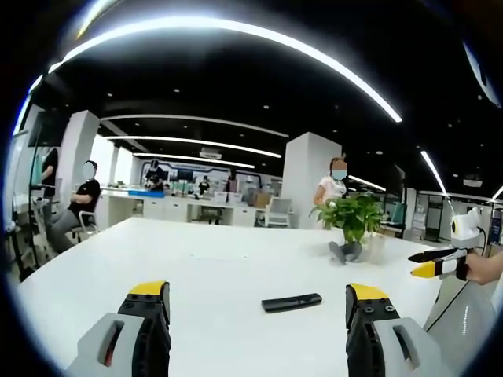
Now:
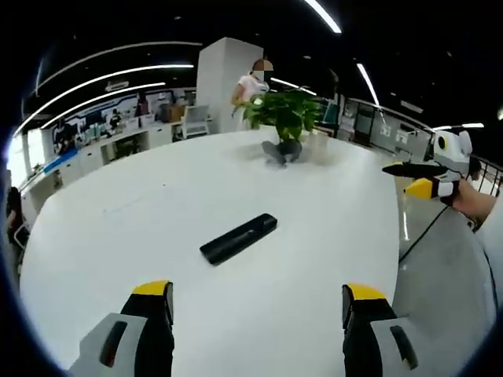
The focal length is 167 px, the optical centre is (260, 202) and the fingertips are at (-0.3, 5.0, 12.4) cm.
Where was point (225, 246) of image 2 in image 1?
[279, 304]
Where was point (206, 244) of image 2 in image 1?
[266, 300]
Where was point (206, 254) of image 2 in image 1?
[264, 305]
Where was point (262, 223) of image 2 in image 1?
[310, 298]
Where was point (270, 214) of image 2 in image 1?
[319, 294]
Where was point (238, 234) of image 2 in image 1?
[291, 300]
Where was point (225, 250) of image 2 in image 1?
[279, 307]
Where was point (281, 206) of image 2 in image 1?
[330, 291]
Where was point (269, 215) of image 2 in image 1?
[318, 295]
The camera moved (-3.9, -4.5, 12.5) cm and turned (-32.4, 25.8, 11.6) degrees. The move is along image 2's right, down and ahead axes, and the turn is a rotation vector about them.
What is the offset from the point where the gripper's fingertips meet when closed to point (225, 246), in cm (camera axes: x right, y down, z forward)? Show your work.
In image 1: (279, 304)
Lens distortion: too large to triangulate
Depth ≈ 25.3 cm
Right of the camera ≈ -5.6 cm
Down from the camera ≈ 6.9 cm
Offset = (right, down, depth) - fingertips = (-5.6, 6.9, 25.3) - (-0.3, 5.0, 12.4) = (-5.3, 1.9, 12.9) cm
Would closing now pinch that exact spot? no
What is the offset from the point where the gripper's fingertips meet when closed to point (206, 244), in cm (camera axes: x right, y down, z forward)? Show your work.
In image 1: (266, 300)
Lens distortion: too large to triangulate
Depth ≈ 25.3 cm
Right of the camera ≈ -8.7 cm
Down from the camera ≈ 6.8 cm
Offset = (right, down, depth) - fingertips = (-8.7, 6.8, 25.3) - (-0.3, 5.0, 12.4) = (-8.4, 1.8, 12.9) cm
Would closing now pinch that exact spot? no
